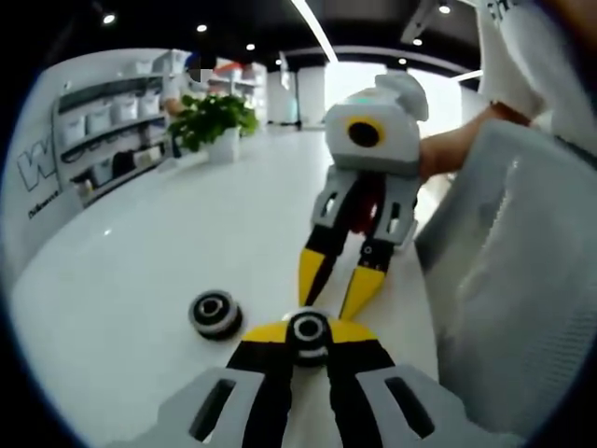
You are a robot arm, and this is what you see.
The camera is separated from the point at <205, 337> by 13 cm.
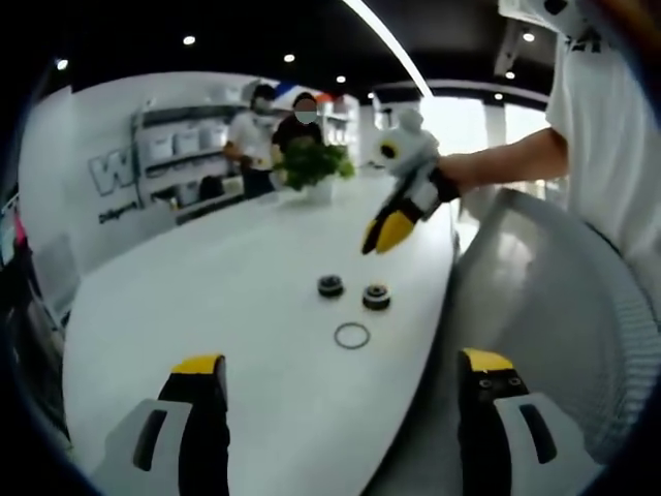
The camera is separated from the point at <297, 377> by 21 cm.
